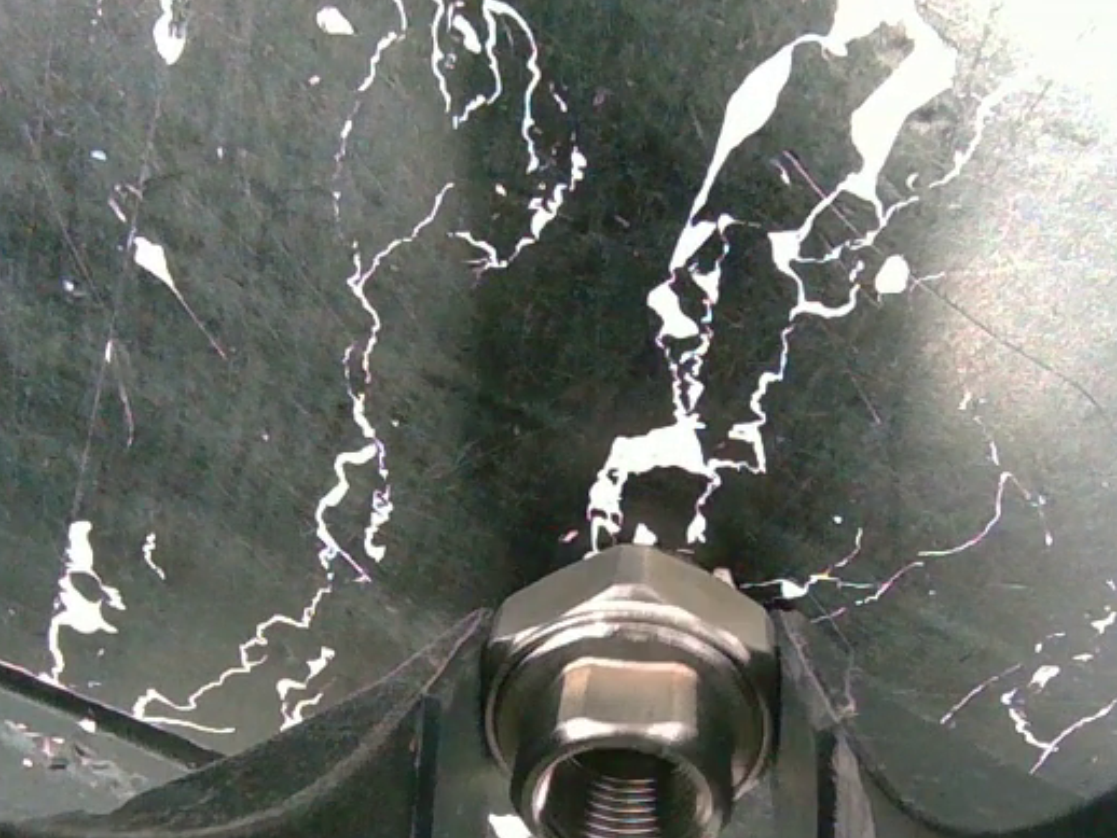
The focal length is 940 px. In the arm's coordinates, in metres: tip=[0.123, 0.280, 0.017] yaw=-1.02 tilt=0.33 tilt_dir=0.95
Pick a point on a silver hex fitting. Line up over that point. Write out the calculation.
Silver hex fitting: at (630, 673)
Where the gripper would land: (631, 632)
Gap right in the picture ≈ 0.005 m
Gap up in the picture ≈ 0.017 m (measured parallel to the ground, though from here the point appears below the landing spot)
Picture right, in the arm's axes = (cos(yaw), sin(yaw)) = (cos(-1.02), sin(-1.02)) = (0.523, -0.852)
Picture up, in the arm's axes = (-sin(yaw), cos(yaw)) = (0.852, 0.523)
Move = gap right × picture right + gap up × picture up = 0.005 × (0.523, -0.852) + 0.017 × (0.852, 0.523) = (0.017, 0.005) m
Target = tip + move = (0.123, 0.280) + (0.017, 0.005) = (0.140, 0.285) m
Length of the move = √(0.017² + 0.005²) = 0.018 m
Lined up to begin with (within 0.02 m)? 0.018 < 0.02, so yes
